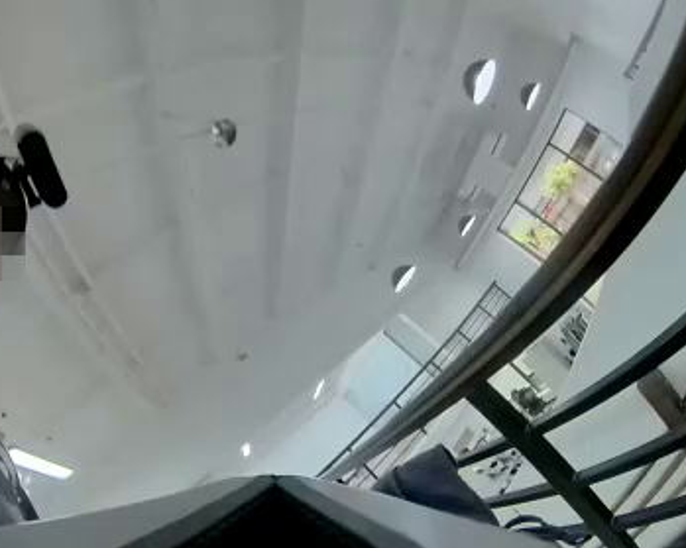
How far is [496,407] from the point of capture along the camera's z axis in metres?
0.633

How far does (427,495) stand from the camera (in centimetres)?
12.9

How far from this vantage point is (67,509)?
297.7 centimetres

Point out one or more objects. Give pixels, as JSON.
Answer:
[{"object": "handrail", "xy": [681, 101]}]

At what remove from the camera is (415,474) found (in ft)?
0.477
